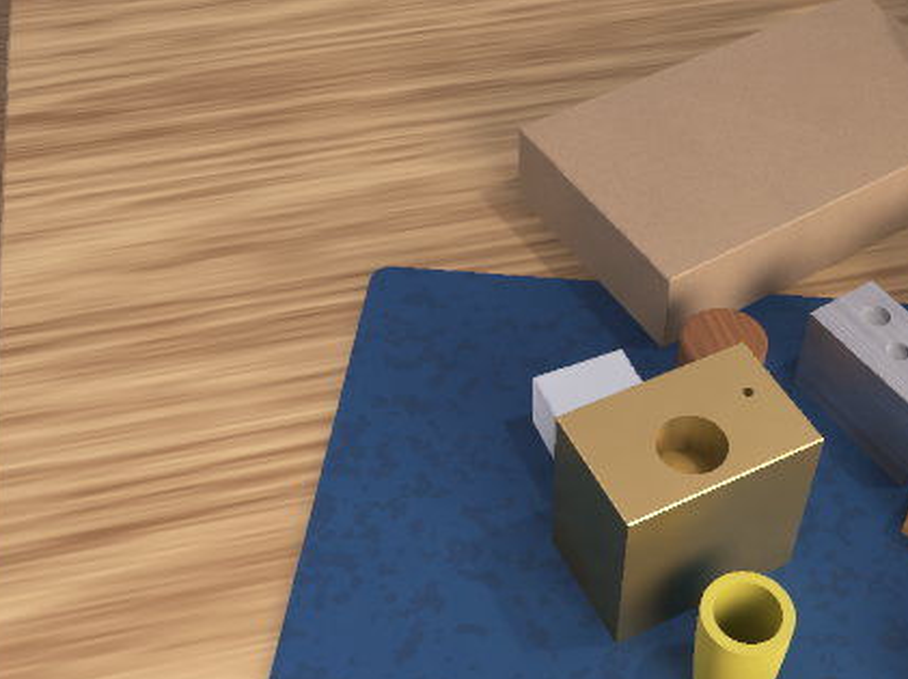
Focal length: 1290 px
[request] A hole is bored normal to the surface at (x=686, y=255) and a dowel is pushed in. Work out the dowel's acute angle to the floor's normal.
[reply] 1°
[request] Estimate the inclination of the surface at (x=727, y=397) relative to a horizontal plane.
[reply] 0°
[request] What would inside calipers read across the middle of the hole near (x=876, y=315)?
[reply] 12 mm
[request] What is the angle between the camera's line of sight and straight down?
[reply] 42°
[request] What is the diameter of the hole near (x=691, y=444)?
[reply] 25 mm
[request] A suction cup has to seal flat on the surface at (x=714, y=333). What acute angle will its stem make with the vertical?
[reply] 0°
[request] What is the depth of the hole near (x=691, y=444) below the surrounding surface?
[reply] 19 mm
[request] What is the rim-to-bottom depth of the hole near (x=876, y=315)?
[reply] 4 mm
